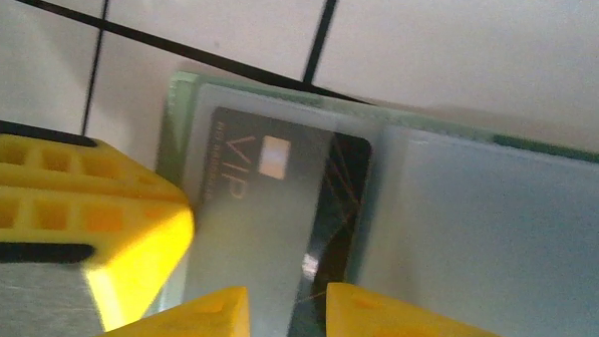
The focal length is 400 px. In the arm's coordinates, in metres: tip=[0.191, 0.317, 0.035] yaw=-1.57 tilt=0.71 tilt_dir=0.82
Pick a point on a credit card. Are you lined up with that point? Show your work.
Credit card: at (281, 203)
Going straight down, the gripper lands at: (314, 288)
Gap right in the picture ≈ -0.010 m
Gap up in the picture ≈ 0.022 m
Picture right, in the arm's axes = (cos(yaw), sin(yaw)) = (cos(-1.57), sin(-1.57)) = (0.001, -1.000)
Picture up, in the arm's axes = (-sin(yaw), cos(yaw)) = (1.000, 0.001)
Move = gap right * picture right + gap up * picture up = -0.010 * (0.001, -1.000) + 0.022 * (1.000, 0.001) = (0.022, 0.010) m
New position = tip + move = (0.191, 0.317) + (0.022, 0.010) = (0.213, 0.327) m
Length of the move = sqrt(0.022^2 + 0.010^2) = 0.024 m
Lined up (within 0.02 m)? 0.024 >= 0.02, so no
